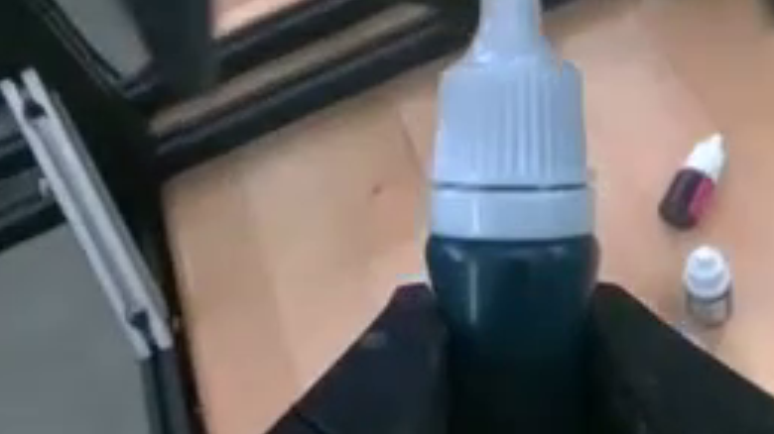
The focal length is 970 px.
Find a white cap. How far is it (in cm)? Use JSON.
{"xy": [510, 135], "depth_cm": 9.4}
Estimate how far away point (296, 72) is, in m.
0.549
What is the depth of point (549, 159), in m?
0.094
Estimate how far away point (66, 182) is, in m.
0.474
